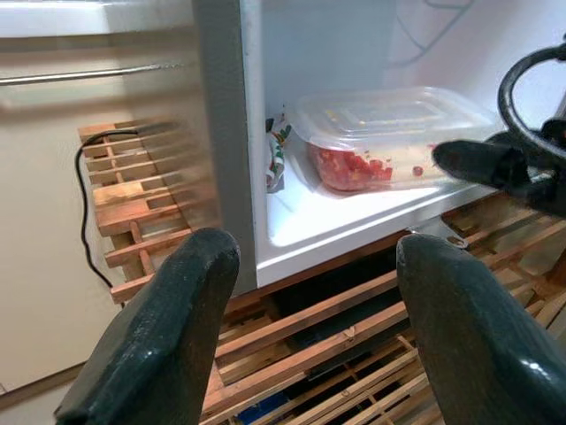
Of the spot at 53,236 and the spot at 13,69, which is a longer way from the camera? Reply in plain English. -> The farther one is the spot at 53,236.
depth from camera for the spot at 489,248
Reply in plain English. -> 14.2 inches from the camera.
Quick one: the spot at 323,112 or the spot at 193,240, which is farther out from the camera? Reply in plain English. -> The farther one is the spot at 323,112.
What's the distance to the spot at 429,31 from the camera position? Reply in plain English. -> About 18.9 inches from the camera.
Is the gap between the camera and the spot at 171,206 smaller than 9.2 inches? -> No
